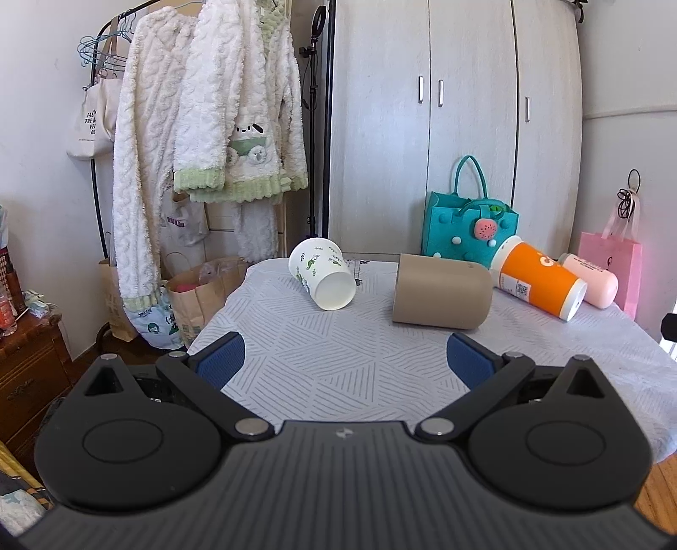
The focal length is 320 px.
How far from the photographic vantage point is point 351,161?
1.018 m

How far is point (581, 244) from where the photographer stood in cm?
91.1

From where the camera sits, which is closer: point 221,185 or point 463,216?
point 221,185

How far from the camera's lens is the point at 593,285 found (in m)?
0.367

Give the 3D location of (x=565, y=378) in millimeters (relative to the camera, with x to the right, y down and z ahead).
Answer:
(66, 34, 71)

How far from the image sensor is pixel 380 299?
39.4 centimetres

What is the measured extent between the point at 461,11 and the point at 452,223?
80.5 cm

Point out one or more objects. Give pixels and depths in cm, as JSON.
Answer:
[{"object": "table", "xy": [339, 364], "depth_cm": 27.2}]

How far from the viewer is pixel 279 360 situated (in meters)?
0.271

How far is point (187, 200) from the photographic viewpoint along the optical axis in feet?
3.629

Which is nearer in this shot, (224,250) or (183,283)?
(183,283)

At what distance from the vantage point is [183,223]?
1.162m

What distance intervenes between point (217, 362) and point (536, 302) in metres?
0.402

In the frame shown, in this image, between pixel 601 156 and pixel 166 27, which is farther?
pixel 601 156

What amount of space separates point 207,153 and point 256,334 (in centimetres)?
45.6

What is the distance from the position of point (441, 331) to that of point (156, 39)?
38.63 inches

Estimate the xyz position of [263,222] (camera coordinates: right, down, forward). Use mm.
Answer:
(-272, -139, 1073)

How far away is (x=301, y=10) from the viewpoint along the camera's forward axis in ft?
3.229
